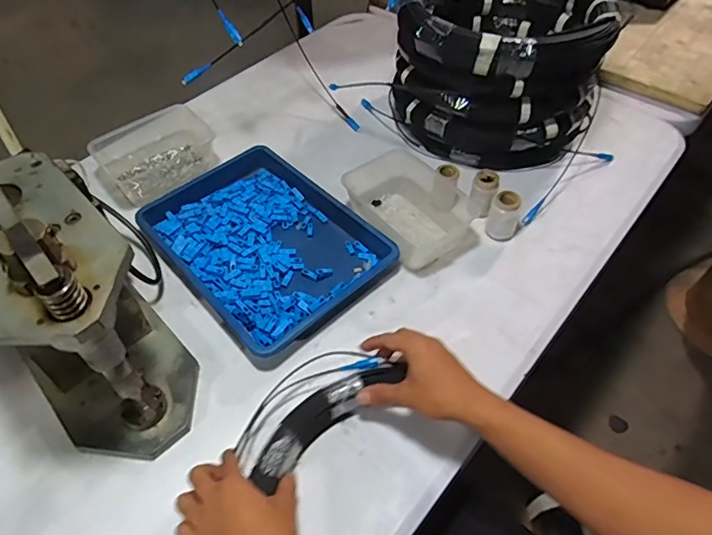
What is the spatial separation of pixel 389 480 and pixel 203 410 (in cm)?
22.1

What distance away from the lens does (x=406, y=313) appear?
64.7 centimetres

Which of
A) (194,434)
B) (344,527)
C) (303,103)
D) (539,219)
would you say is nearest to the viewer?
(344,527)

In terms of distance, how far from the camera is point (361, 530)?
0.493 metres

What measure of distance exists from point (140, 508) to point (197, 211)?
40.4 cm

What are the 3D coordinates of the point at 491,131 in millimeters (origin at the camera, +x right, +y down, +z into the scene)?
(200, -203, 761)

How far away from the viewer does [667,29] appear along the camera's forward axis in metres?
1.054

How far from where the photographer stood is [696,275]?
63.76 inches

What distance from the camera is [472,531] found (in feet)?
1.927

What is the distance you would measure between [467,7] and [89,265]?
77.3 cm

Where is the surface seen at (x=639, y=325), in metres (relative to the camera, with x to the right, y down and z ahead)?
(0.790, 0.160, 1.478)

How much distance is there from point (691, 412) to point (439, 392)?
1.176 metres

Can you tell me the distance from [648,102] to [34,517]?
1.102 metres

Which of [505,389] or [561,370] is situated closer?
[505,389]

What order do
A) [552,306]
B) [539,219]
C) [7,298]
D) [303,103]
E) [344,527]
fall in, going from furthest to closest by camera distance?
1. [303,103]
2. [539,219]
3. [552,306]
4. [344,527]
5. [7,298]

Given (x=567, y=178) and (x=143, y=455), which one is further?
(x=567, y=178)

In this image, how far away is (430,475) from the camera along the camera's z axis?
526 mm

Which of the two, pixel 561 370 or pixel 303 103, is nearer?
pixel 303 103

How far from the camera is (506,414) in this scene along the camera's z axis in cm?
45.2

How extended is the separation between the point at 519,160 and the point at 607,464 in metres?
0.504

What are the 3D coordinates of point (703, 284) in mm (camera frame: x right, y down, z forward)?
(961, 46, 1477)

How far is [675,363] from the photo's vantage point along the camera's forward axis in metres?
1.411

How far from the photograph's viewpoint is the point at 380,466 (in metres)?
0.532
